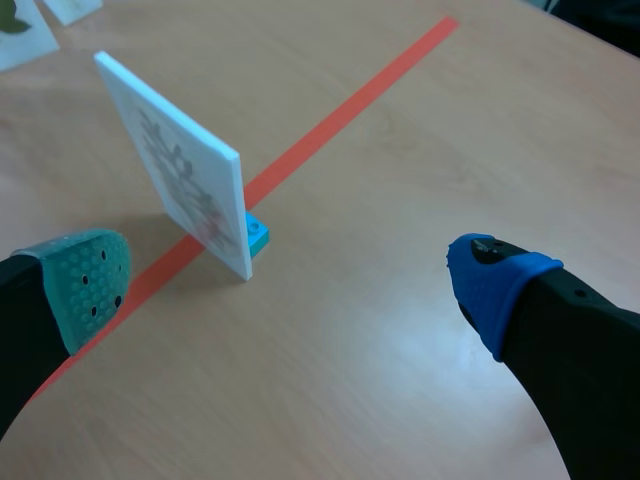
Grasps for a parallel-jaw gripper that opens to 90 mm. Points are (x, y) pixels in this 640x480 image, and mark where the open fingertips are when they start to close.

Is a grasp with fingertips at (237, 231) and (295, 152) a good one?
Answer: No

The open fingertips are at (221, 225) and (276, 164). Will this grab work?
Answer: No

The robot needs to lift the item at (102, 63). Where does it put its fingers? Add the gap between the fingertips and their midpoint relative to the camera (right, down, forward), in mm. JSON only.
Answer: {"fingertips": [[143, 183], [206, 112]], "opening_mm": 55, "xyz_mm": [-81, -50, 210]}

